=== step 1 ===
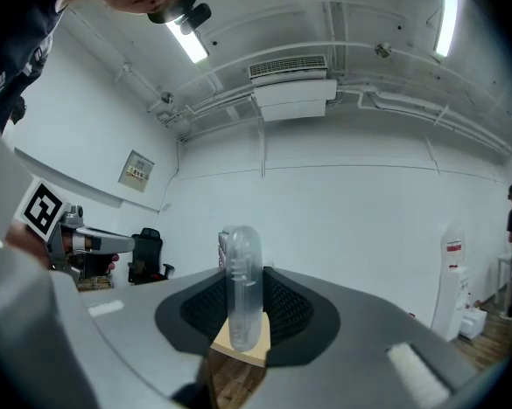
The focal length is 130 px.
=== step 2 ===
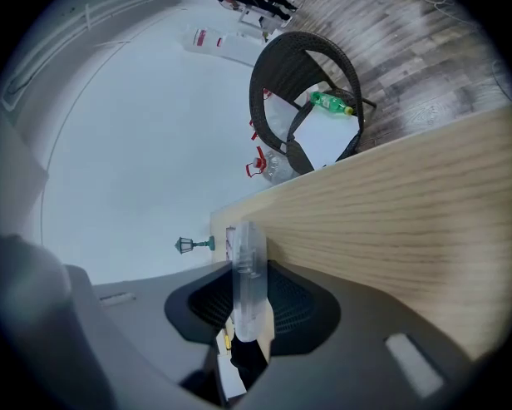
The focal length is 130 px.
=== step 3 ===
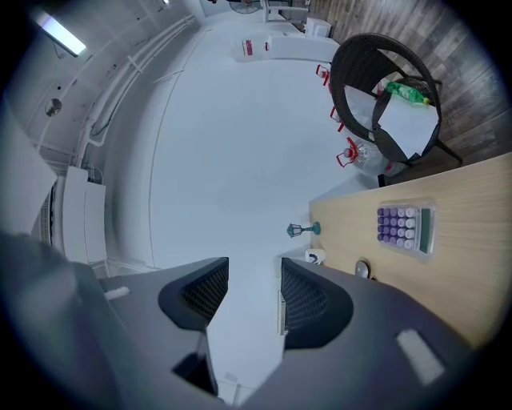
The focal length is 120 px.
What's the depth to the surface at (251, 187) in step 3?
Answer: Around 82 cm.
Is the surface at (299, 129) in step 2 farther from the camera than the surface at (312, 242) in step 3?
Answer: No.
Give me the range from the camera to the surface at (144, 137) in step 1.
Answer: Around 163 cm.
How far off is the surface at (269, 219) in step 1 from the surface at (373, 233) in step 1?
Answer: Around 110 cm.
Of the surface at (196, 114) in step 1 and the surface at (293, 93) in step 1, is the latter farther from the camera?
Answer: No.
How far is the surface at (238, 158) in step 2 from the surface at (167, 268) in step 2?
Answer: Around 82 cm.
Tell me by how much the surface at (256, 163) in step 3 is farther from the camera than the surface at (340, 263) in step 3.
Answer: Around 42 cm.
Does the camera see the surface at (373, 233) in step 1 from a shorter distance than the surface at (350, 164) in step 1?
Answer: Yes.
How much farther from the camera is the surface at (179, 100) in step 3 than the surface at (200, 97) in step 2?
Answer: 23 cm.
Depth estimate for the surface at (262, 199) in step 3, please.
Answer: Around 81 cm.
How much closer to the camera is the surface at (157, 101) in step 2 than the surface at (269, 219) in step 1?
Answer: 87 cm.
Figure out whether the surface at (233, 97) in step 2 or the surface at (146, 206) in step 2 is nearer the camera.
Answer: The surface at (146, 206) in step 2.
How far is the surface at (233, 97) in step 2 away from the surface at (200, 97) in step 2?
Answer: Around 29 cm.
